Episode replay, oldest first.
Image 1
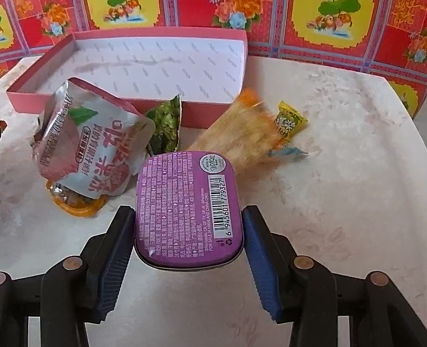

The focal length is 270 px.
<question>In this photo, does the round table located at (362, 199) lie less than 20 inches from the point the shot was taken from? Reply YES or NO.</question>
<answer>YES</answer>
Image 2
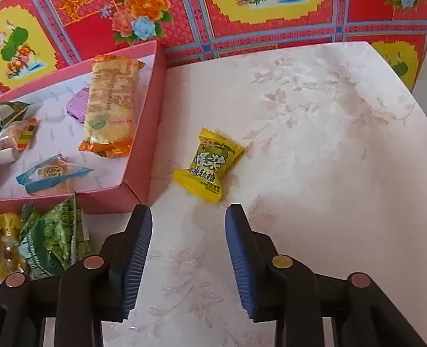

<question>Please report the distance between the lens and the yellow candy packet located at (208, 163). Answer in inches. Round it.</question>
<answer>6</answer>
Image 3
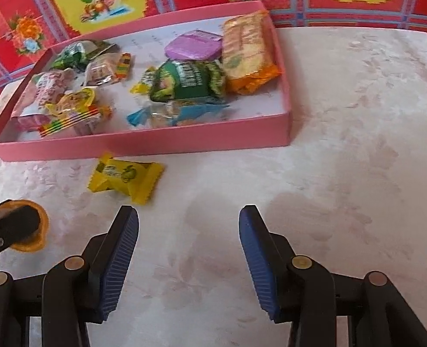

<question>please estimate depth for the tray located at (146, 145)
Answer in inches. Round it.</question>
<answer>7</answer>
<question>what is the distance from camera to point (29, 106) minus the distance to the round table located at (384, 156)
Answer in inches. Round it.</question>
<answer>2</answer>
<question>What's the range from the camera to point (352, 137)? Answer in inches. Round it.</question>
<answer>7</answer>
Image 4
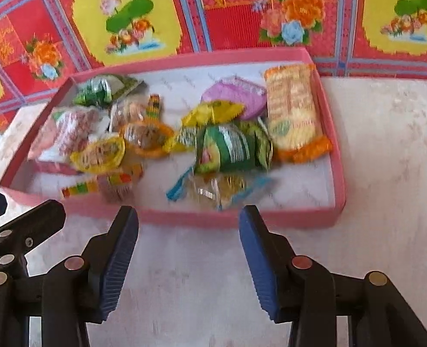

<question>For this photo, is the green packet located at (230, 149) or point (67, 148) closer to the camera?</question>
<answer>green packet located at (230, 149)</answer>
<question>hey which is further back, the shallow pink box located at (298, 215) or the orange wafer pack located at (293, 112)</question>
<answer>orange wafer pack</answer>
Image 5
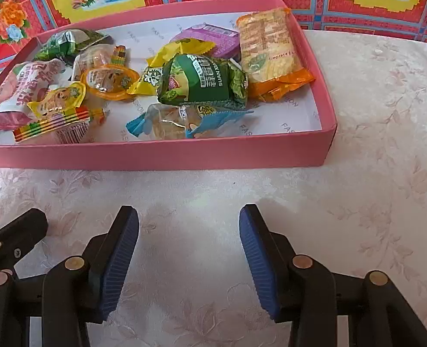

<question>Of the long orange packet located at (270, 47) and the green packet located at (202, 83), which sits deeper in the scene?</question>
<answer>long orange packet</answer>
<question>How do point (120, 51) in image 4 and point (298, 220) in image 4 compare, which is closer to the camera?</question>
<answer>point (298, 220) in image 4</answer>
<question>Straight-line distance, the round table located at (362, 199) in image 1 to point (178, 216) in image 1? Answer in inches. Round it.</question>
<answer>6</answer>
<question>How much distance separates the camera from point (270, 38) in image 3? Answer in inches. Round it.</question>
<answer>8</answer>
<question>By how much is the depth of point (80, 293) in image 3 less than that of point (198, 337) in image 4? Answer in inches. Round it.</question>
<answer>3</answer>
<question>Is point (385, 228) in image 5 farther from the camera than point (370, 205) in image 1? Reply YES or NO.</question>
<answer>NO</answer>
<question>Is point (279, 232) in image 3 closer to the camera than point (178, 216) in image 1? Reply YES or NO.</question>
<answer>NO</answer>
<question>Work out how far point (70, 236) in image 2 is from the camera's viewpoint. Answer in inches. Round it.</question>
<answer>5</answer>
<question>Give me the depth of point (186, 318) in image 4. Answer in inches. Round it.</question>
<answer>6</answer>
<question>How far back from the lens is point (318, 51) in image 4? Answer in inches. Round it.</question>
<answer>9</answer>
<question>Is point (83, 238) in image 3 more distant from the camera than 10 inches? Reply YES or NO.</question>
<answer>NO</answer>
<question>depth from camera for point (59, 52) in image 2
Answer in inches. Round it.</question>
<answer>9</answer>
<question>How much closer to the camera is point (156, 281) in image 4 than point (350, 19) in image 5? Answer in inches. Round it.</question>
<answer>2</answer>
